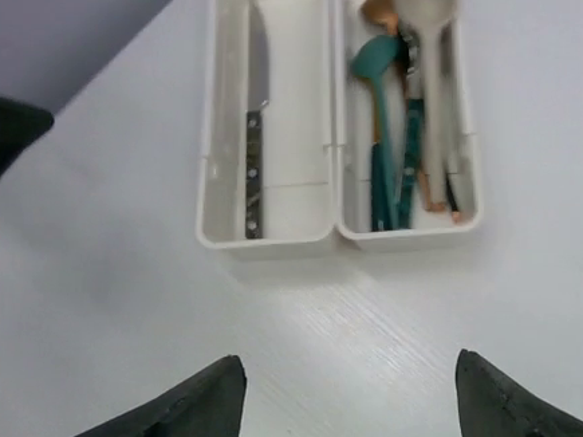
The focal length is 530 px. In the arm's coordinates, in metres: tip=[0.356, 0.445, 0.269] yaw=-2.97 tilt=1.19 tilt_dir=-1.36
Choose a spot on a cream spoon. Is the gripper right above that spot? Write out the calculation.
Cream spoon: at (428, 51)
Going straight down, the gripper lands at: (395, 427)
Offset right in the picture ≈ 0.033 m
Offset up in the picture ≈ 0.258 m
Picture right, in the arm's axes = (cos(yaw), sin(yaw)) = (cos(-2.97), sin(-2.97)) = (-0.985, -0.171)
Picture up, in the arm's axes = (-sin(yaw), cos(yaw)) = (0.171, -0.985)
Move = offset right * picture right + offset up * picture up = 0.033 * (-0.985, -0.171) + 0.258 * (0.171, -0.985) = (0.012, -0.260) m
New position = tip + move = (0.356, 0.445) + (0.012, -0.260) = (0.368, 0.185) m
Distance to move = sqrt(0.012^2 + (-0.260)^2) = 0.260 m
Lined up (within 0.02 m)? 0.260 >= 0.02, so no
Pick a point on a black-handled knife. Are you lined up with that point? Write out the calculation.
Black-handled knife: at (255, 125)
Going straight down, the gripper lands at: (395, 427)
Offset right in the picture ≈ -0.111 m
Offset up in the picture ≈ 0.245 m
Picture right, in the arm's axes = (cos(yaw), sin(yaw)) = (cos(-2.97), sin(-2.97)) = (-0.985, -0.171)
Picture up, in the arm's axes = (-sin(yaw), cos(yaw)) = (0.171, -0.985)
Move = offset right * picture right + offset up * picture up = -0.111 * (-0.985, -0.171) + 0.245 * (0.171, -0.985) = (0.151, -0.222) m
New position = tip + move = (0.356, 0.445) + (0.151, -0.222) = (0.507, 0.223) m
Distance to move = sqrt(0.151^2 + (-0.222)^2) = 0.268 m
Lined up (within 0.02 m)? 0.268 >= 0.02, so no
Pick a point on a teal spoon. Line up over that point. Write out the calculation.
Teal spoon: at (375, 91)
Going straight down, the gripper lands at: (395, 427)
Offset right in the picture ≈ -0.009 m
Offset up in the picture ≈ 0.260 m
Picture right, in the arm's axes = (cos(yaw), sin(yaw)) = (cos(-2.97), sin(-2.97)) = (-0.985, -0.171)
Picture up, in the arm's axes = (-sin(yaw), cos(yaw)) = (0.171, -0.985)
Move = offset right * picture right + offset up * picture up = -0.009 * (-0.985, -0.171) + 0.260 * (0.171, -0.985) = (0.053, -0.255) m
New position = tip + move = (0.356, 0.445) + (0.053, -0.255) = (0.409, 0.190) m
Distance to move = sqrt(0.053^2 + (-0.255)^2) = 0.260 m
Lined up to begin with (within 0.02 m)? 0.260 >= 0.02, so no
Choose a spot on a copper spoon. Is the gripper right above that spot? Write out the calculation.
Copper spoon: at (377, 8)
Going straight down, the gripper lands at: (395, 427)
Offset right in the picture ≈ -0.007 m
Offset up in the picture ≈ 0.343 m
Picture right, in the arm's axes = (cos(yaw), sin(yaw)) = (cos(-2.97), sin(-2.97)) = (-0.985, -0.171)
Picture up, in the arm's axes = (-sin(yaw), cos(yaw)) = (0.171, -0.985)
Move = offset right * picture right + offset up * picture up = -0.007 * (-0.985, -0.171) + 0.343 * (0.171, -0.985) = (0.066, -0.337) m
New position = tip + move = (0.356, 0.445) + (0.066, -0.337) = (0.422, 0.108) m
Distance to move = sqrt(0.066^2 + (-0.337)^2) = 0.343 m
Lined up (within 0.02 m)? 0.343 >= 0.02, so no
